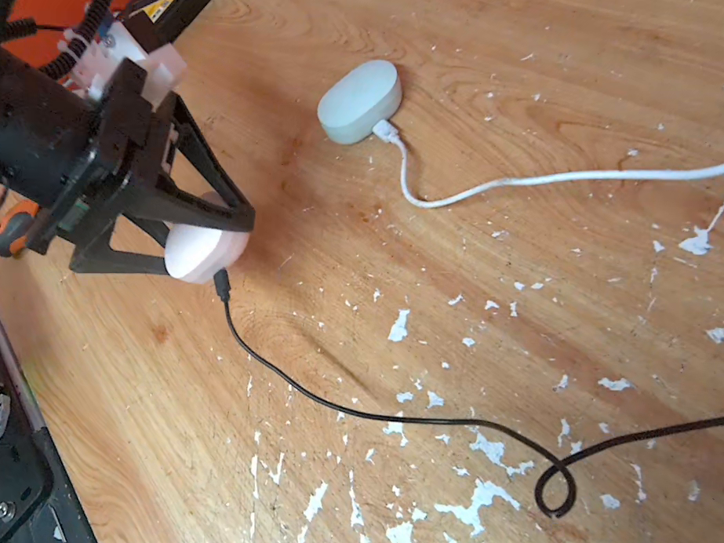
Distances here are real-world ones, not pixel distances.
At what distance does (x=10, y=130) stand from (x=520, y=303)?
270 mm

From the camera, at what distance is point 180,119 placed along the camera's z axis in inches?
10.19

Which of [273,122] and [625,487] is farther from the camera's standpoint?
[273,122]

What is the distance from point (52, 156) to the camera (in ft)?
0.702

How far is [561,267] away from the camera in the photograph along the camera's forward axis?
32.2cm

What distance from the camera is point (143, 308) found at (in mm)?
390

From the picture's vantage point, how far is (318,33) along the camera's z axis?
474 mm

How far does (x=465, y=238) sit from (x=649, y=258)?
85mm

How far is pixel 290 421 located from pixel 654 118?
0.836 feet

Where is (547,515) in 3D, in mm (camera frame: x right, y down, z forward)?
(79, 104, 269)

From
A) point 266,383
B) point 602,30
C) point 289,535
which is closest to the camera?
point 289,535

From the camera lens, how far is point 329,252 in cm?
36.6

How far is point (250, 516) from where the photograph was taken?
296 millimetres

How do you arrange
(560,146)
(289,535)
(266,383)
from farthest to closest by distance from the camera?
1. (560,146)
2. (266,383)
3. (289,535)

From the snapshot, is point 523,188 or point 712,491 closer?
point 712,491

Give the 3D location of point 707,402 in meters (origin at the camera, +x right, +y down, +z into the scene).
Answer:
(0.141, 0.054, 0.277)

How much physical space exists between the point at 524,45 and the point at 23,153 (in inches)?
12.86

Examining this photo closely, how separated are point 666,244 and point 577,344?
0.063 metres

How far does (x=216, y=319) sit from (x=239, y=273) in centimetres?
3.7

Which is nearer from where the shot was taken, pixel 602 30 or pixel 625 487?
pixel 625 487

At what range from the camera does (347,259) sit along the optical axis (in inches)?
14.16

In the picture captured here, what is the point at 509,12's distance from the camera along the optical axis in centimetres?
41.7

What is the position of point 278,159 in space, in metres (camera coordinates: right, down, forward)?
(-0.068, -0.083, 0.420)
